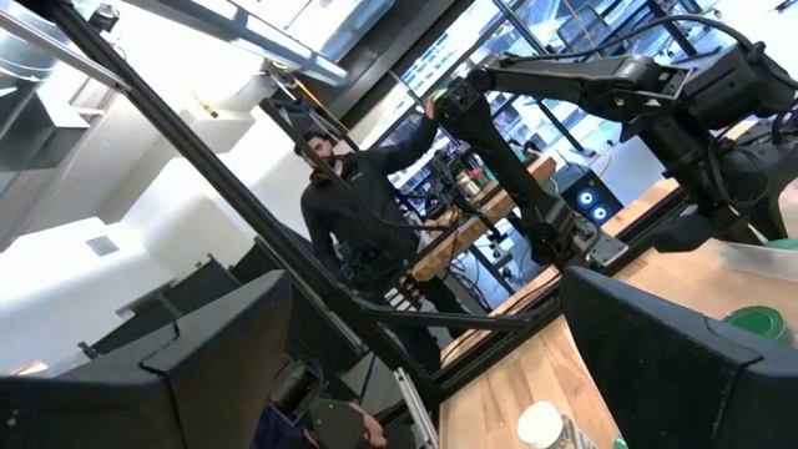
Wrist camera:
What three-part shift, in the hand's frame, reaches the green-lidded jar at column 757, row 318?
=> 0.265 m right, 0.122 m down and 0.167 m forward.
